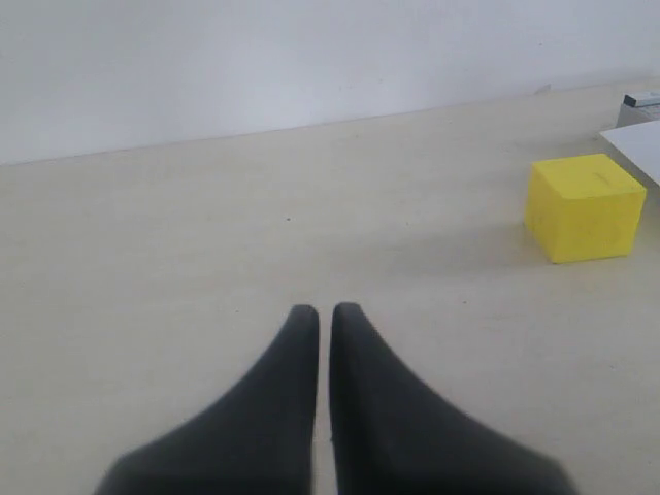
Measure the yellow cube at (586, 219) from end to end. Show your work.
Actual span: about 8.2 cm
Opposite edges: (579, 156), (591, 258)
Span in pixels = sqrt((591 - 579)^2 + (258 - 156)^2) = 103 px
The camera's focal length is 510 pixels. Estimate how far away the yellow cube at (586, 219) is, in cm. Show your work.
Distance = focal length * actual span / span in pixels = 510 * 8.2 / 103 = 40.6 cm
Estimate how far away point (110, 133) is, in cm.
63.8
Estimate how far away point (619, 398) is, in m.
0.29
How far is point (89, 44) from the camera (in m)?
0.57
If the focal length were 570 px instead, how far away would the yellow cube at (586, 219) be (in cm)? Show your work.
Distance = focal length * actual span / span in pixels = 570 * 8.2 / 103 = 45.4 cm
